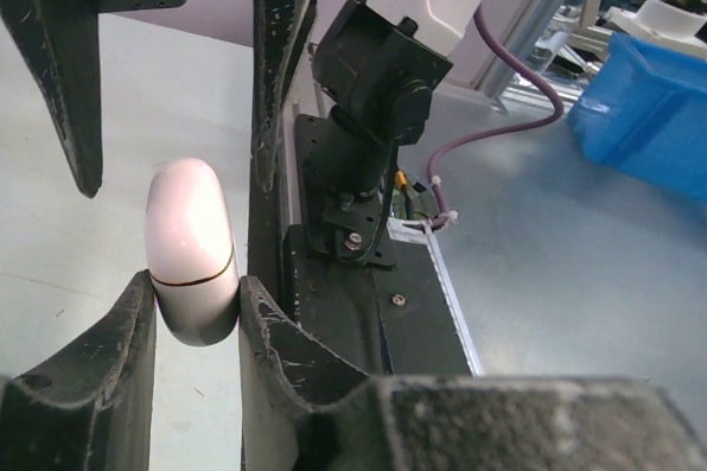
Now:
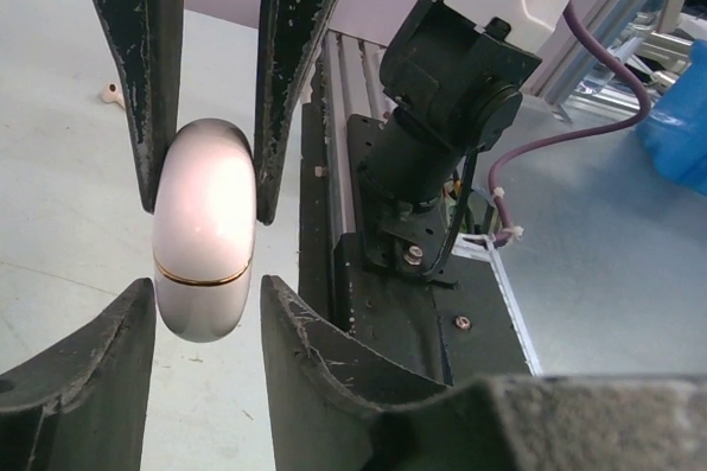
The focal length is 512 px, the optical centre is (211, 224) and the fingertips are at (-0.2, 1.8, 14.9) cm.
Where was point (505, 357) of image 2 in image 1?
[438, 329]
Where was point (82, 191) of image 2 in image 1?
[42, 197]
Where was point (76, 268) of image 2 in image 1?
[38, 269]
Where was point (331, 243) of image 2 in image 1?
[280, 235]
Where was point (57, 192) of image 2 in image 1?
[18, 199]
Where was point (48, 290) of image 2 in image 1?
[11, 290]
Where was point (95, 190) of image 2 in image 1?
[54, 196]
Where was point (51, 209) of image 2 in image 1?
[13, 215]
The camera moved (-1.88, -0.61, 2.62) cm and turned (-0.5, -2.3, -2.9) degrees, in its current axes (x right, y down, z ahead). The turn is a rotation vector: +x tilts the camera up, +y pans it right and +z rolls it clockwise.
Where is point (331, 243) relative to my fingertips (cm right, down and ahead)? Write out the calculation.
Match in image 1: (280, 235)
Lens distortion: small
Without the rotation = (280, 235) rotated by (0.5, 2.3, 2.9) degrees = (300, 235)
Disparity in x = 300 - 331 = -31 px
Pixels from centre = 300 - 211 = 89 px
Depth = (focal length × move right - pixels from centre × move ahead) / disparity = (512 × (-1.88) - 89 × 2.62) / (-31) = (-962.56 - 233.18) / (-31) = -1195.74 / (-31) = 38.6 cm
Right of the camera = (x - centre x) × depth / focal length = (331 - 211) × 38.6 / 512 = 9.0 cm
Down from the camera = (y - centre y) × depth / focal length = (243 - 224) × 38.6 / 512 = 1.4 cm
From the fingertips = (right, down, depth) - fingertips = (9.0, 1.4, 38.6) - (-0.2, 1.8, 14.9) = (9.2, -0.4, 23.7) cm
Between the fingers? no
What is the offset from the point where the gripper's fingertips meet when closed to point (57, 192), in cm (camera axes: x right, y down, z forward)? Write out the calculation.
Match in image 1: (18, 199)
Lens distortion: small, but the point shifts too little to triangulate reliably
Estimated depth ≈ 34.4 cm
Right of the camera = (x - centre x) × depth / focal length = (57 - 211) × 34.4 / 512 = -10.3 cm
Down from the camera = (y - centre y) × depth / focal length = (192 - 224) × 34.4 / 512 = -2.1 cm
From the fingertips = (right, down, depth) - fingertips = (-10.3, -2.1, 34.4) - (-0.2, 1.8, 14.9) = (-10.1, -3.9, 19.5) cm
Between the fingers? no
